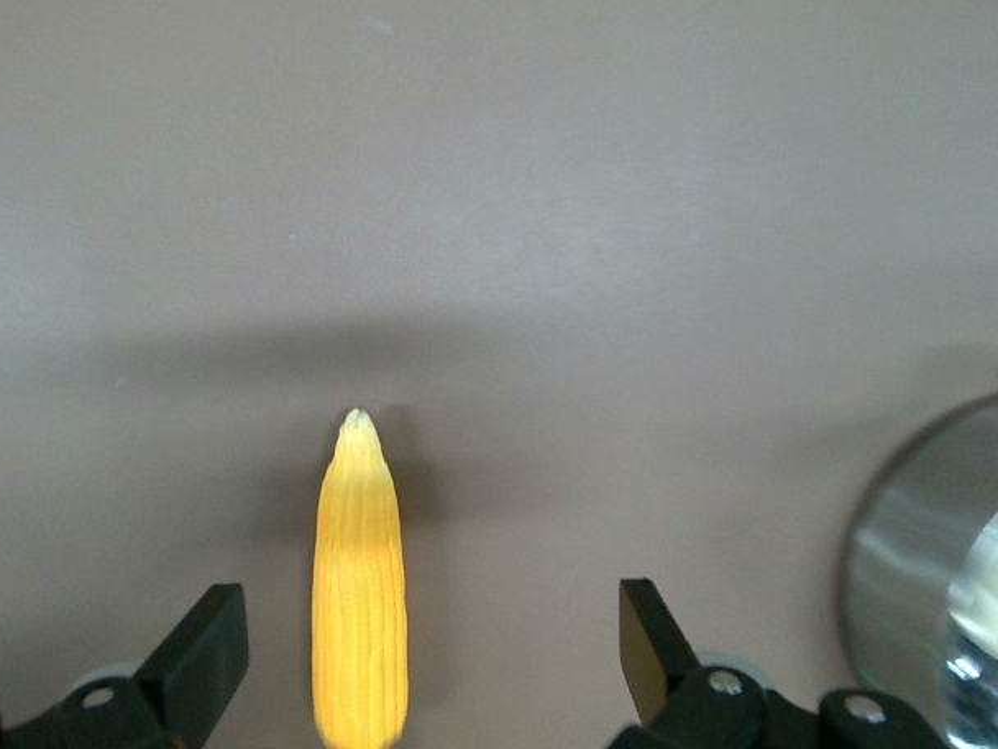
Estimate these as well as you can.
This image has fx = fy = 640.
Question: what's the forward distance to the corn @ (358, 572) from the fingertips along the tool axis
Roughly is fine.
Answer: 16cm

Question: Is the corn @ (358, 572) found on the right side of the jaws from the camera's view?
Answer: No

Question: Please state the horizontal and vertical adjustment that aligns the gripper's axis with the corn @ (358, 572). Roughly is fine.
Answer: Left by 5cm, down by 7cm

